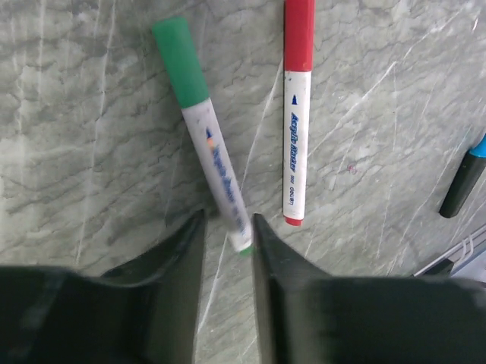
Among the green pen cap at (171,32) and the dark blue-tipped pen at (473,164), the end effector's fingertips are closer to the green pen cap.
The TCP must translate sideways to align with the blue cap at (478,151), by 23.4cm to the right.
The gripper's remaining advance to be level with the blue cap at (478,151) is 12.7cm.
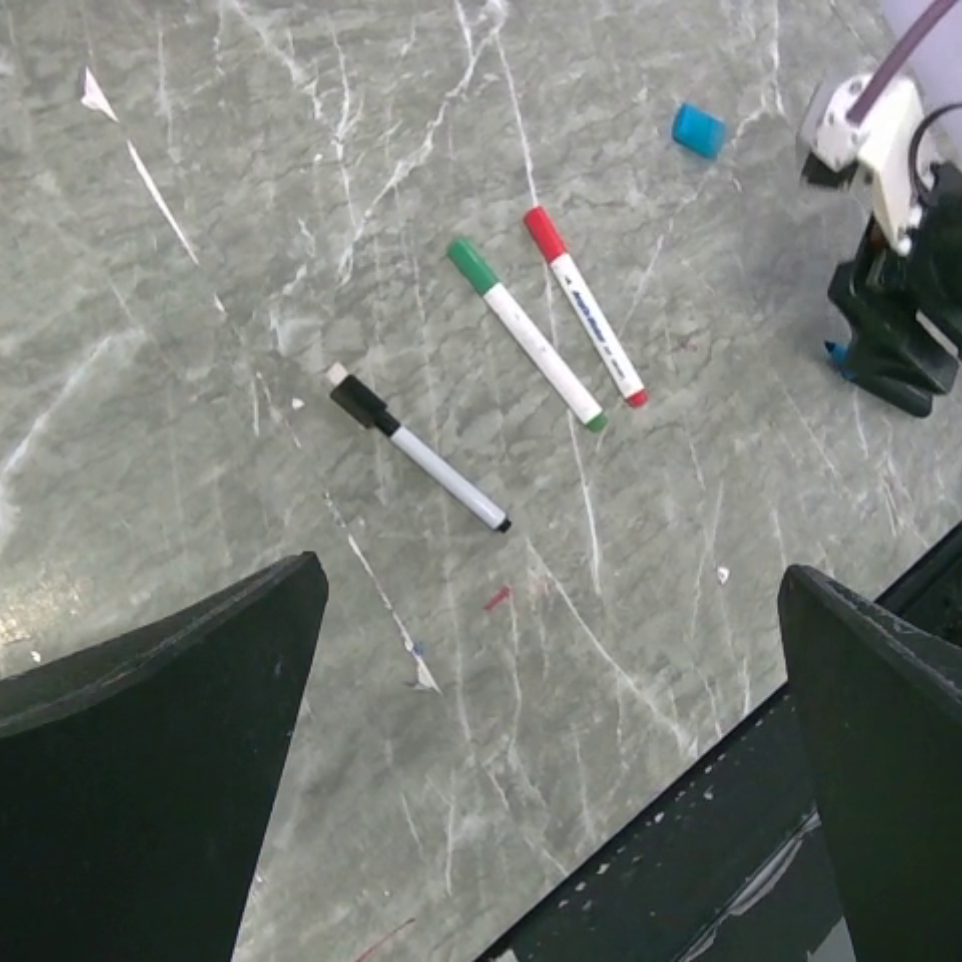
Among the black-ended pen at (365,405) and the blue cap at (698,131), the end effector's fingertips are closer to the black-ended pen.
